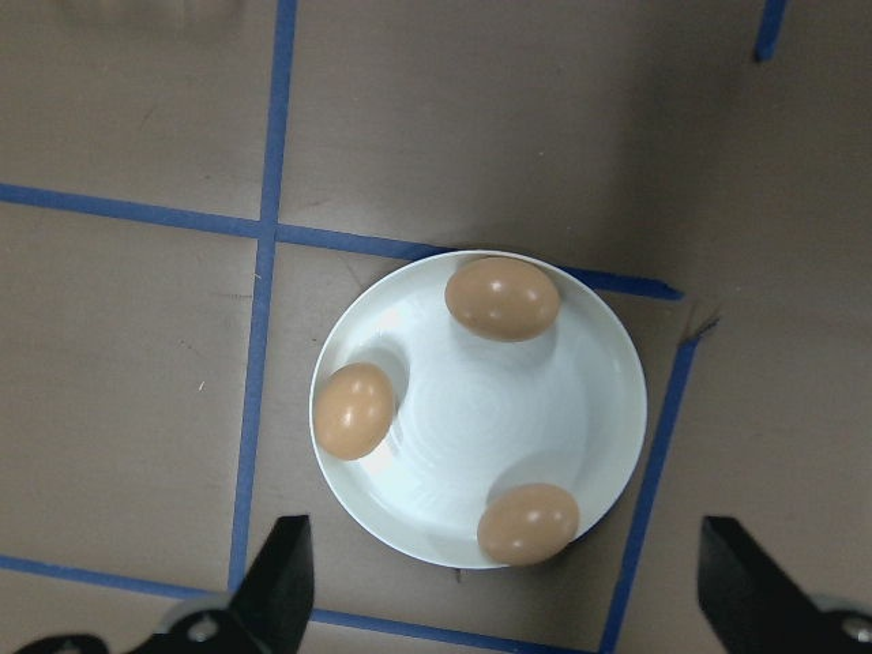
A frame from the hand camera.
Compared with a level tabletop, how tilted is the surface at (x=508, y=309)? 1°
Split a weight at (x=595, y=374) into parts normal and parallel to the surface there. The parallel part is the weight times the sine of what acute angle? 13°
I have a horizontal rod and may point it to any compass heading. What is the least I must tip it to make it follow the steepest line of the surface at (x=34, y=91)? 0°
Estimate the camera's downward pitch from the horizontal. 76°
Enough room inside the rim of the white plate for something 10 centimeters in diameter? Yes
